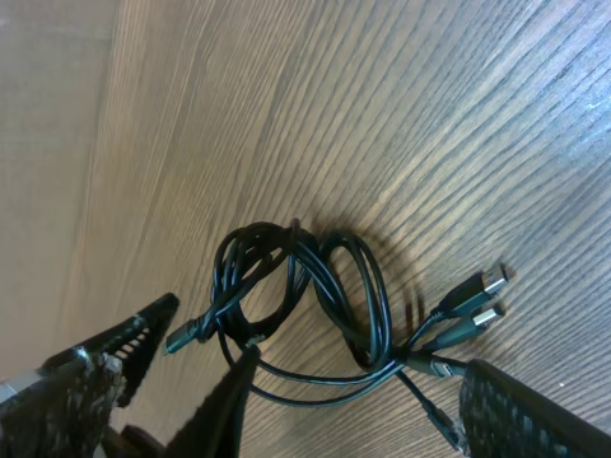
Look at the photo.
camera range to point (386,393)	29.4 cm
point (218,181) distance from lens	37.6 cm
depth reading for point (607,277)	19.4 cm
lens-to-point (220,358) distance	43.2 cm
point (218,181) ↔ point (88,423) distance	31.1 cm
camera depth of point (322,225)	30.4 cm
point (88,423) depth value	7.9 cm
distance camera to point (596,305)	20.0 cm
